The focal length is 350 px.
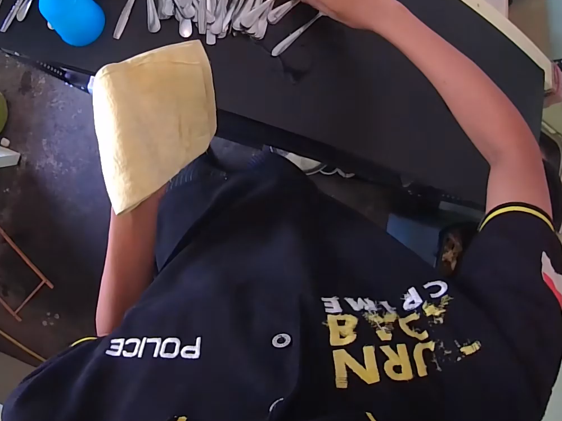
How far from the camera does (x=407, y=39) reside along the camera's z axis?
38.8 cm

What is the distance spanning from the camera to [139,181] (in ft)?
1.171

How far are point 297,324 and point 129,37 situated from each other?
45.2 cm

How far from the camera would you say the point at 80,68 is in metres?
0.435

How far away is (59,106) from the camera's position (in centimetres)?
127.2

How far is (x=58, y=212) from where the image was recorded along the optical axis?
4.563ft

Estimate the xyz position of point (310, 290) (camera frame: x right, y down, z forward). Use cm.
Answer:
(2.6, 6.8, 28.7)

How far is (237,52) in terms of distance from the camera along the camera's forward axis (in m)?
0.482

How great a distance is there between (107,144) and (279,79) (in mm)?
283

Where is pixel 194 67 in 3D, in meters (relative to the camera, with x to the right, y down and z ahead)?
(-0.104, -0.175, 0.389)

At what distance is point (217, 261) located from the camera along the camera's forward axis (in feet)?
1.206

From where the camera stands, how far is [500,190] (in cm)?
30.5

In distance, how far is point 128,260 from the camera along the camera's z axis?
40.6cm

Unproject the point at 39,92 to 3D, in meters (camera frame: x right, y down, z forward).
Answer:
(-1.092, -0.514, 1.227)
